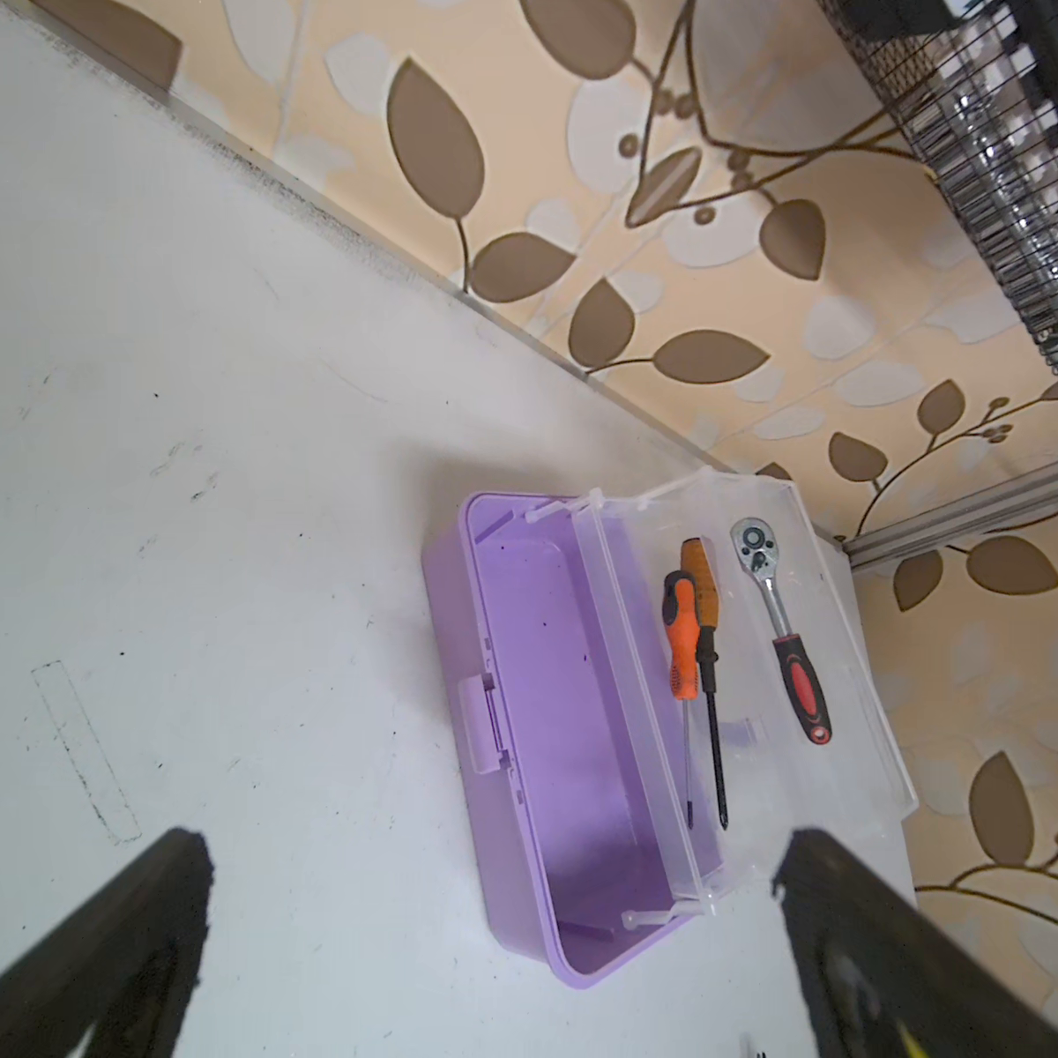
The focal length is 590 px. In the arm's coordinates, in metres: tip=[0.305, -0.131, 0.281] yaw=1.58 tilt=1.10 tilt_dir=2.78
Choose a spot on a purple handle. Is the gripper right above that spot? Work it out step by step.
Purple handle: pixel (474, 696)
Where the gripper would land: (164, 882)
Gap right in the picture: about 0.122 m
Gap up in the picture: about 0.084 m
Picture right, in the arm's axes = (cos(yaw), sin(yaw)) = (cos(1.58), sin(1.58)) = (-0.009, 1.000)
Picture up, in the arm's axes = (-sin(yaw), cos(yaw)) = (-1.000, -0.009)
Move = gap right * picture right + gap up * picture up = 0.122 * (-0.009, 1.000) + 0.084 * (-1.000, -0.009) = (-0.085, 0.121) m
Goal = tip + move = (0.305, -0.131) + (-0.085, 0.121) = (0.220, -0.010) m
Length of the move = sqrt((-0.085)^2 + 0.121^2) = 0.148 m
Lined up (within 0.02 m)? 0.148 >= 0.02, so no
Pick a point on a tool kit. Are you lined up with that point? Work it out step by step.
Tool kit: pixel (656, 747)
Where the gripper would land: (164, 882)
Gap right in the picture: about 0.227 m
Gap up in the picture: about 0.064 m
Picture right, in the arm's axes = (cos(yaw), sin(yaw)) = (cos(1.58), sin(1.58)) = (-0.009, 1.000)
Picture up, in the arm's axes = (-sin(yaw), cos(yaw)) = (-1.000, -0.009)
Move = gap right * picture right + gap up * picture up = 0.227 * (-0.009, 1.000) + 0.064 * (-1.000, -0.009) = (-0.066, 0.226) m
Goal = tip + move = (0.305, -0.131) + (-0.066, 0.226) = (0.239, 0.095) m
Length of the move = sqrt((-0.066)^2 + 0.226^2) = 0.235 m
Lined up (within 0.02 m)? 0.235 >= 0.02, so no
